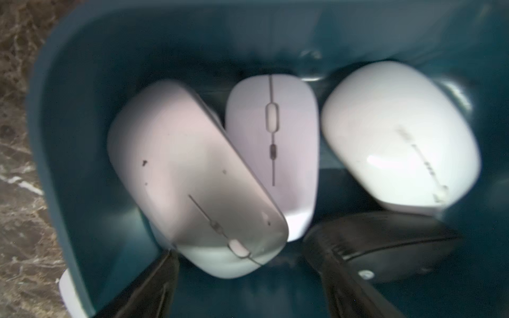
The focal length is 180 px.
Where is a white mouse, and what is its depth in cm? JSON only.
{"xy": [393, 142], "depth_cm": 9.5}
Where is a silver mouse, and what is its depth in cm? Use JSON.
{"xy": [179, 165], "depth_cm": 8.1}
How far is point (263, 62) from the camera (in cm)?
9.9
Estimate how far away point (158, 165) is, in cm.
8.1
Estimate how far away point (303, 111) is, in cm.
10.0
